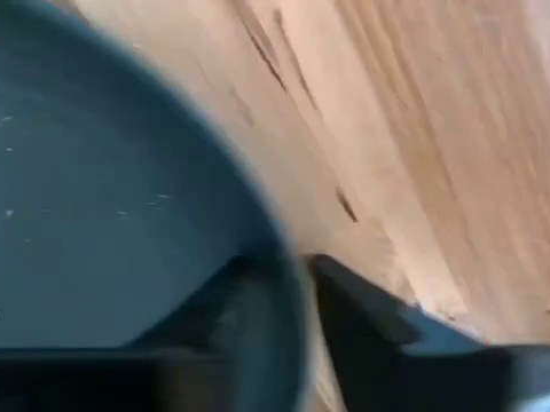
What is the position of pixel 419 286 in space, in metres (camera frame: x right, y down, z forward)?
(0.039, 0.022, 0.103)

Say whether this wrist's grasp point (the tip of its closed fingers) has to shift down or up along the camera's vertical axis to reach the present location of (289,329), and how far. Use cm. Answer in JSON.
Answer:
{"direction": "down", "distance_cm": 1.9}

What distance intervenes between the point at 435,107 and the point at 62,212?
0.10 meters

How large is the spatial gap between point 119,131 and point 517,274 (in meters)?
0.11

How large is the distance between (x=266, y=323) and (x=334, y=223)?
3.8cm

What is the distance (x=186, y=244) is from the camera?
0.345ft

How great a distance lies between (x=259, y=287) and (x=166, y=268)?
0.092ft

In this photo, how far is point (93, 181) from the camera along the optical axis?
3.92 inches

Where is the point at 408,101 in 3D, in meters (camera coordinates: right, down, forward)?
(0.030, -0.023, 0.085)

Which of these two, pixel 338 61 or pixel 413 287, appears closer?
pixel 338 61

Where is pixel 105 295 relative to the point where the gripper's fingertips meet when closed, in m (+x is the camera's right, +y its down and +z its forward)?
(-0.055, 0.009, 0.000)

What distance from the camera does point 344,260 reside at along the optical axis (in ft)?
0.34

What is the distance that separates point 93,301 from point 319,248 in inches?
2.77

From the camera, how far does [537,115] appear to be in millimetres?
82

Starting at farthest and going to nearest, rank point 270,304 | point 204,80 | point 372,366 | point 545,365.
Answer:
1. point 270,304
2. point 204,80
3. point 372,366
4. point 545,365

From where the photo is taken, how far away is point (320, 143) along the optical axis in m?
0.09

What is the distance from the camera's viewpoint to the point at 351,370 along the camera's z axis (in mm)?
80

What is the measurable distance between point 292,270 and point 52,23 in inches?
3.50

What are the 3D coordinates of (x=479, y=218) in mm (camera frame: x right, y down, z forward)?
(49, 3, 93)

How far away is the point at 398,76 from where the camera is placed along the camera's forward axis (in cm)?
8.3

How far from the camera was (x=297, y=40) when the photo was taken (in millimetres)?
84

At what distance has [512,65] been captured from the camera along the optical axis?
7.9 cm

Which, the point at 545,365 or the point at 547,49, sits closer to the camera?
the point at 545,365

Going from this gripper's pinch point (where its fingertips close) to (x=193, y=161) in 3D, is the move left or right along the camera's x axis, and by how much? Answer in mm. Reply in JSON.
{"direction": "left", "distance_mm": 25}

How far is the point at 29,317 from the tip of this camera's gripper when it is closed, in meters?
0.08

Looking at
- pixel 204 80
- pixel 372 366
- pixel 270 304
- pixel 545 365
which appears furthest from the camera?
pixel 270 304
